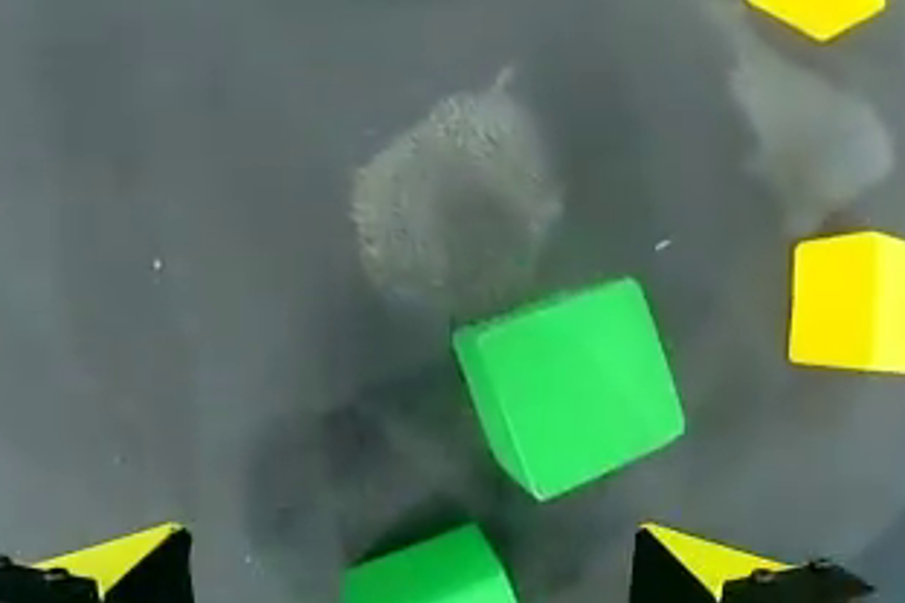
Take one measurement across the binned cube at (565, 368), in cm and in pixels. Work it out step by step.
Real span ≈ 2.8 cm
Opposite edges: (544, 303), (601, 474)
Span in the image = √((601 - 544)² + (474 - 303)²) = 180 px
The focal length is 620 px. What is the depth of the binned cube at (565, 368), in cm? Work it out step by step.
Depth = focal length × real span / span in the image = 620 × 2.8 / 180 = 9.6 cm
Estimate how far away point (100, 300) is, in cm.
11.4
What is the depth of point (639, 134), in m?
0.124
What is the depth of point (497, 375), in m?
0.091
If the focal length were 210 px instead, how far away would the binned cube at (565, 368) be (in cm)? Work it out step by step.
Depth = focal length × real span / span in the image = 210 × 2.8 / 180 = 3.3 cm
